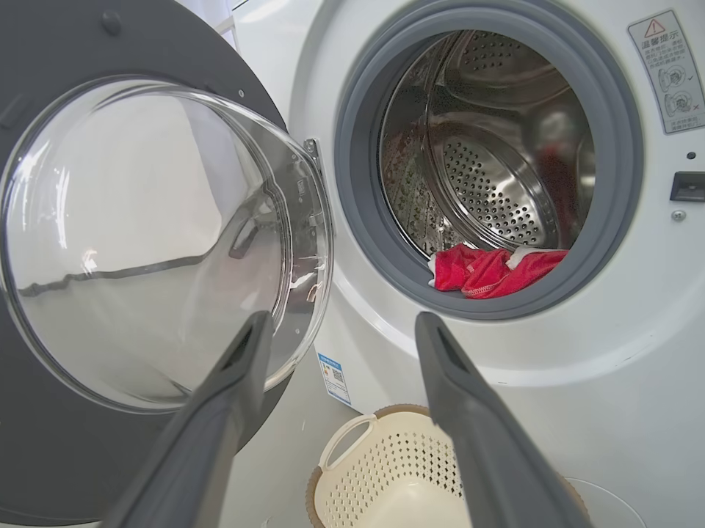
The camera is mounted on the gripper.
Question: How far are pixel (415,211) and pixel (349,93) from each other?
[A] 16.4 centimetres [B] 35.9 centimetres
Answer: B

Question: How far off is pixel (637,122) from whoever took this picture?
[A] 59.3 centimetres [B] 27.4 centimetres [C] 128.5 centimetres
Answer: B

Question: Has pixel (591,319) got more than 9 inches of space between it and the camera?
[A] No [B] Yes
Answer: B

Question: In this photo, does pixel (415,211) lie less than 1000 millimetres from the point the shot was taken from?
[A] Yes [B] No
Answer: A

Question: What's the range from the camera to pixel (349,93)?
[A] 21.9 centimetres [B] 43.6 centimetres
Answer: B

